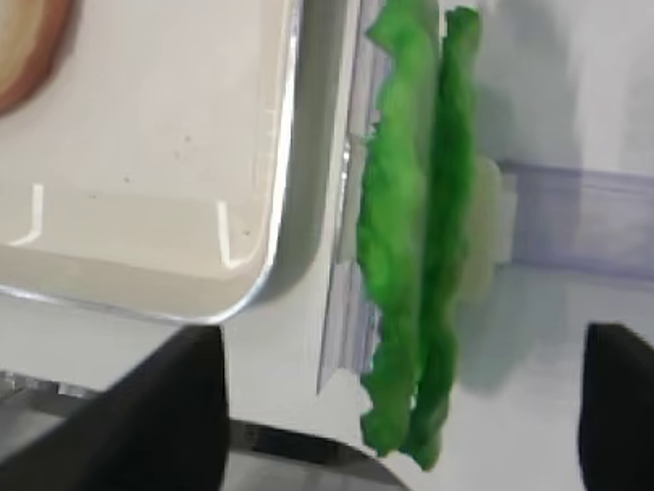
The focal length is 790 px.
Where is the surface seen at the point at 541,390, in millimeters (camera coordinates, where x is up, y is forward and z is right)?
(-49, 263, 73)

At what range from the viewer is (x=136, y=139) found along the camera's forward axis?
289 mm

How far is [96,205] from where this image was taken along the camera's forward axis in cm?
29.6

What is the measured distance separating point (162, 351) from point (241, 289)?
160 mm

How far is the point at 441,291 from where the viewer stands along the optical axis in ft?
0.521

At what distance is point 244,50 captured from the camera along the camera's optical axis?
275 mm

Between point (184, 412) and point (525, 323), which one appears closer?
point (184, 412)

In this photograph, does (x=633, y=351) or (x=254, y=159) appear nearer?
(x=633, y=351)

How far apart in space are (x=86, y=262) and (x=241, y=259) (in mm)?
59

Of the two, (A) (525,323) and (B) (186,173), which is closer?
(A) (525,323)

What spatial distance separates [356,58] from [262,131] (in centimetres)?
4.1

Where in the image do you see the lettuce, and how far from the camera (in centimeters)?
[417,199], 13.8 centimeters

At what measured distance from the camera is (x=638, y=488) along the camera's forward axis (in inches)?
3.78

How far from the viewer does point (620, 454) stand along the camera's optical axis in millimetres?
101

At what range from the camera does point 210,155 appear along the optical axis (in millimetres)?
282

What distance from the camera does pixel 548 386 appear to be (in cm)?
26.2

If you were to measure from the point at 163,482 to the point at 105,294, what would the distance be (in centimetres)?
18.9

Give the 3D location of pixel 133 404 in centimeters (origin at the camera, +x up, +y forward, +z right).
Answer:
(-1.8, 9.6, -2.2)
